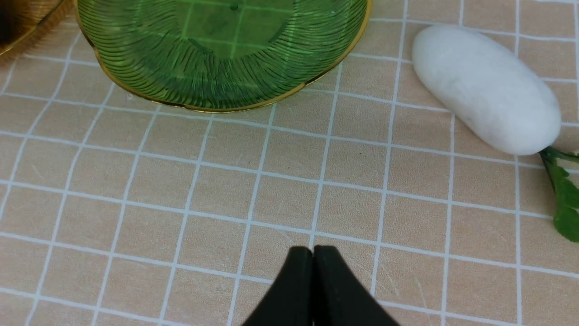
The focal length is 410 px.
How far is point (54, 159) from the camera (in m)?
0.34
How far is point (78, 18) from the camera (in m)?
0.34
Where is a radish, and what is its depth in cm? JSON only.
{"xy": [484, 85], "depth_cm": 30.6}
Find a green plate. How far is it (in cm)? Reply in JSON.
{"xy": [217, 55], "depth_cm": 36.8}
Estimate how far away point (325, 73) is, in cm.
32.0
